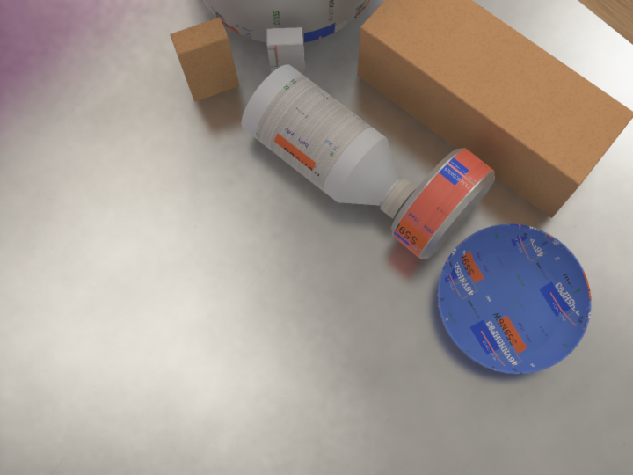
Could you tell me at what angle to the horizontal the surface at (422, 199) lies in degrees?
27
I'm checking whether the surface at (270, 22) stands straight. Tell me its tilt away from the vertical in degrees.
4
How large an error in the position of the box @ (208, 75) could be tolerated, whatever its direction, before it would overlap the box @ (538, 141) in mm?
99
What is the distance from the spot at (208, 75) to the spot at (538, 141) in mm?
260
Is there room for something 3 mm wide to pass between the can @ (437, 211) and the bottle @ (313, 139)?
yep
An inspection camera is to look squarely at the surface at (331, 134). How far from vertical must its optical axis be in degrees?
4
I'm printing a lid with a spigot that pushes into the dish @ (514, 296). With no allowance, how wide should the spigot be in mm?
111
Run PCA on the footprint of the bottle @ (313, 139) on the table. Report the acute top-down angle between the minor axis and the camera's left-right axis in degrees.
47
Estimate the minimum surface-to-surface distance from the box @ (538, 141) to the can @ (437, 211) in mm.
16
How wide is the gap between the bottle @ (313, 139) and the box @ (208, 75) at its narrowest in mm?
36
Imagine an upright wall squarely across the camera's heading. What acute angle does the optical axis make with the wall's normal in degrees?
74
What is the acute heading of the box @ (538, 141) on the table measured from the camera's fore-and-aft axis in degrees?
47
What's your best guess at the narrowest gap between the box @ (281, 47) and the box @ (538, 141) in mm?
44
